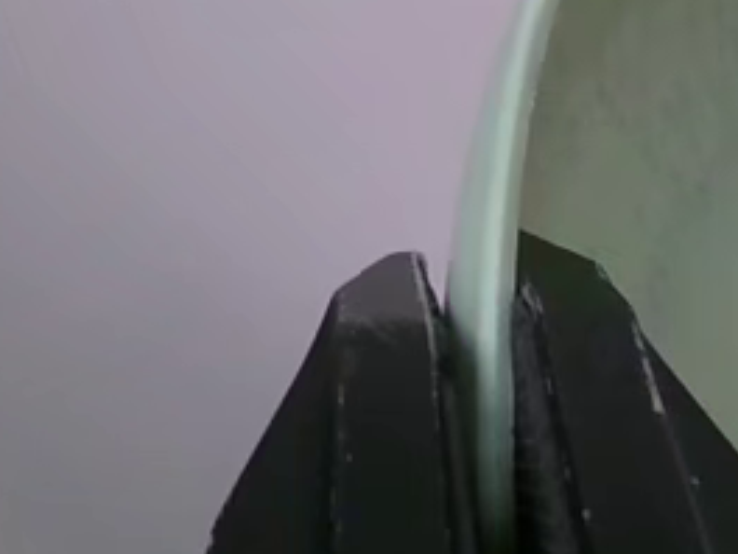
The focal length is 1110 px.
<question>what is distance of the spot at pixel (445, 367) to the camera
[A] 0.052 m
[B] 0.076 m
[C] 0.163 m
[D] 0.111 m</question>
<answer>B</answer>
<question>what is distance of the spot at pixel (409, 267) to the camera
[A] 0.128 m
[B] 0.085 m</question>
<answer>B</answer>
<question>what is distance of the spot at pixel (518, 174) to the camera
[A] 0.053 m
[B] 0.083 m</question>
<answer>B</answer>
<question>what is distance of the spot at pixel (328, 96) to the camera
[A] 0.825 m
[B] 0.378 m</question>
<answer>A</answer>
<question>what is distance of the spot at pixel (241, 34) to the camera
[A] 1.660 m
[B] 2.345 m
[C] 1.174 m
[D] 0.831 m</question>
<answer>D</answer>
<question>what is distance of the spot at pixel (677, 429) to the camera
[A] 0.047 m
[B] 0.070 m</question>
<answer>B</answer>
